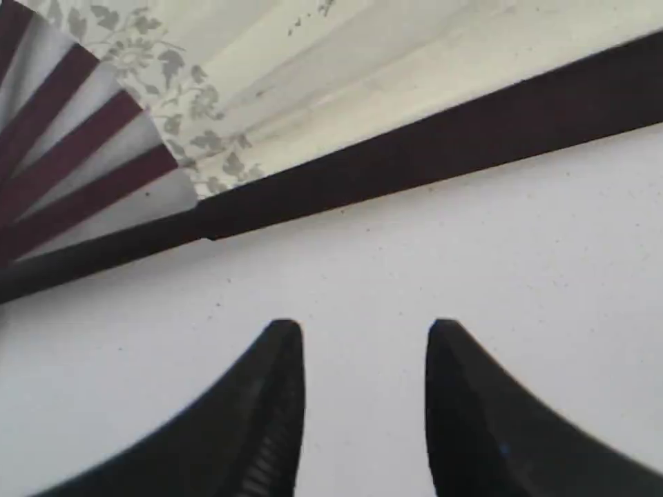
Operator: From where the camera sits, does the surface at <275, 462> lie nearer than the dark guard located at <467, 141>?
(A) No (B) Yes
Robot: B
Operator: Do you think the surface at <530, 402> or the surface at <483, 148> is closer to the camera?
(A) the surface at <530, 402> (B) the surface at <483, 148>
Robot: A
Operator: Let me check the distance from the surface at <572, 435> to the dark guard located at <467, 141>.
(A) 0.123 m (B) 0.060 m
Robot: A
